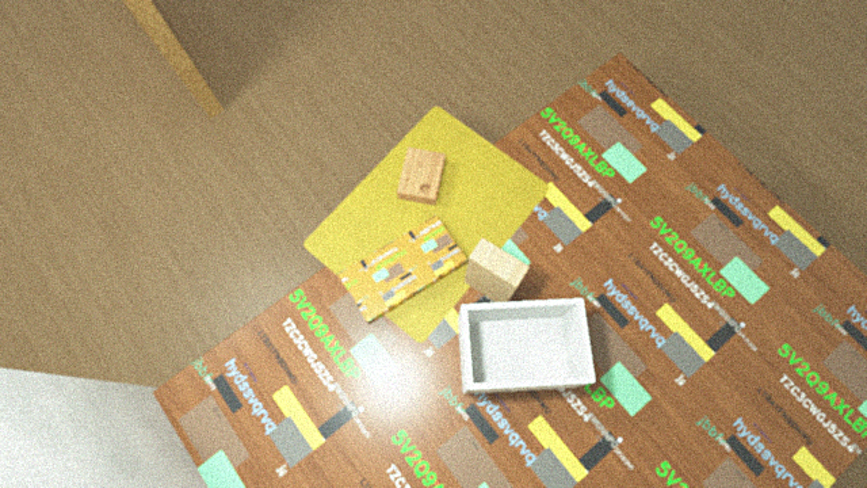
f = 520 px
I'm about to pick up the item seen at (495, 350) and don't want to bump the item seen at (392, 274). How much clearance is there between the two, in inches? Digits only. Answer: 2.8
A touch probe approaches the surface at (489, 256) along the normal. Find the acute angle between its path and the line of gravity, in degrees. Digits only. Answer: 0
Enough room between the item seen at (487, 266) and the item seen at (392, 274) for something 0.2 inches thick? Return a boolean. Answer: true
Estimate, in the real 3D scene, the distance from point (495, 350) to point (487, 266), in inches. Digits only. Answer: 6.5
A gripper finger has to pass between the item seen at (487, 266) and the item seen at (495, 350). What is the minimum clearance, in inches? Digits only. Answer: 0.6
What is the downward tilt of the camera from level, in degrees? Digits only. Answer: 71
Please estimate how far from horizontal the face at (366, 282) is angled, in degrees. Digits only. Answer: 0
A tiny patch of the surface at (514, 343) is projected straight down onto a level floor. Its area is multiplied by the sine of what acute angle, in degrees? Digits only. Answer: 90
